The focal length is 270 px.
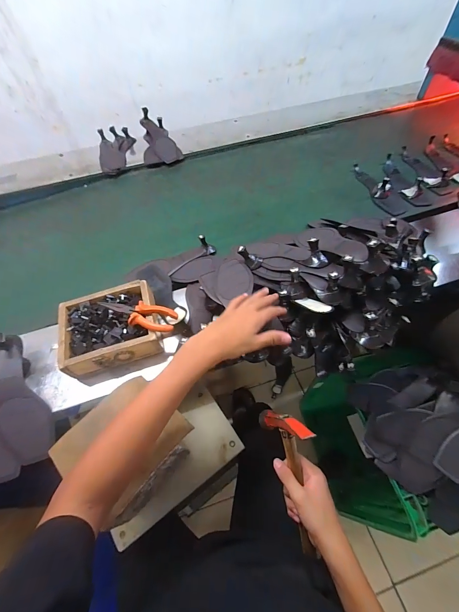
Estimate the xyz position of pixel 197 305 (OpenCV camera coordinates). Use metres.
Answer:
(-0.071, 0.000, 0.598)

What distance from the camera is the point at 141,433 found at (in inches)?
13.25

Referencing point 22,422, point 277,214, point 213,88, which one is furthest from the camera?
point 213,88

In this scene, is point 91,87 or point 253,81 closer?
point 91,87

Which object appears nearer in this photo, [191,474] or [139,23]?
[191,474]

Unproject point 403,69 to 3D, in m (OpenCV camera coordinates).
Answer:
(1.140, -1.548, 1.762)

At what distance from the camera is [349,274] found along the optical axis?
0.478 meters

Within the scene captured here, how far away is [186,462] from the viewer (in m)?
0.536

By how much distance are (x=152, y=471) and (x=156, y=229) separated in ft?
1.986

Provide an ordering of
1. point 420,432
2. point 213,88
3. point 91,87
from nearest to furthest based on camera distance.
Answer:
point 420,432 → point 91,87 → point 213,88

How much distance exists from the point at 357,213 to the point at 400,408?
0.525 meters

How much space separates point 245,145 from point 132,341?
865 millimetres

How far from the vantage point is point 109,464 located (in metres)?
0.317

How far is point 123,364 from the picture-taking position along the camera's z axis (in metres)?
0.529

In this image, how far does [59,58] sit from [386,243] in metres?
1.827

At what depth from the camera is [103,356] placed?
1.612ft

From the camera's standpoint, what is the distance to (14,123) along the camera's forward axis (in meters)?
1.488

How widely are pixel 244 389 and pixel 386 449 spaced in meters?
0.772

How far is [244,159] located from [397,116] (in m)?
0.632

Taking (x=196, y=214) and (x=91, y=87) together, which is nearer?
(x=196, y=214)

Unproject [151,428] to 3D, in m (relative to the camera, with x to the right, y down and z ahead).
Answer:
(-0.100, 0.159, 0.347)

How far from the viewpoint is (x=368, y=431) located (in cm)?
63.3

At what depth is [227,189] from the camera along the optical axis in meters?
0.854
